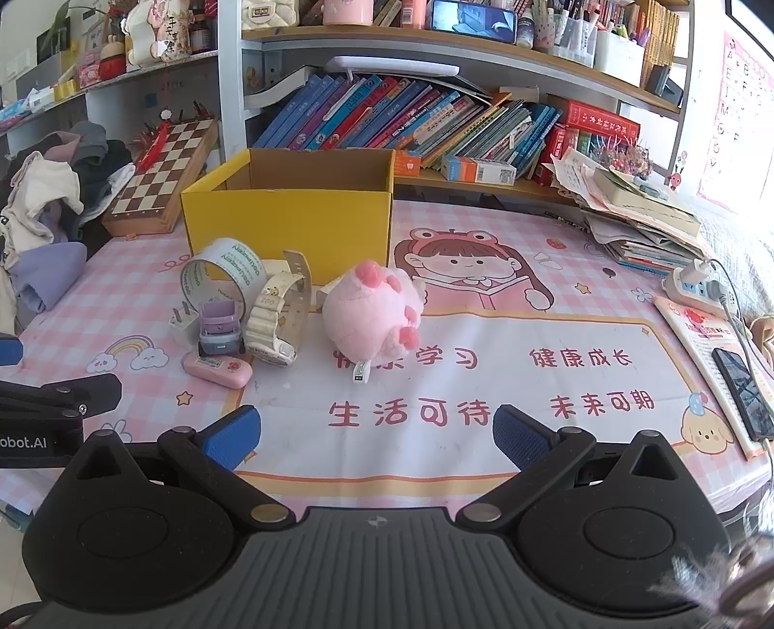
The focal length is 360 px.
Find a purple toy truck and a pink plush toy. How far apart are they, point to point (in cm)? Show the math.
Purple toy truck: at (220, 329), depth ≈ 29.3 cm
Pink plush toy: at (375, 309), depth ≈ 28.7 cm
Offset across the image ≈ 13.4 cm
Depth offset = 29.3 - 28.7 = 0.6 cm
Total distance = √(offset across the image² + depth offset²) = √(13.4² + 0.6²) = 13.4 cm
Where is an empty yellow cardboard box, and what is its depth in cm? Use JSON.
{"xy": [290, 227], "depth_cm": 36.7}
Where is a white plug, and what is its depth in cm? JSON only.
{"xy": [184, 319], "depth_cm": 32.2}
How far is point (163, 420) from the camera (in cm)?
26.4
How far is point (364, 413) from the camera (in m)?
0.287
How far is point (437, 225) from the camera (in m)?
0.576
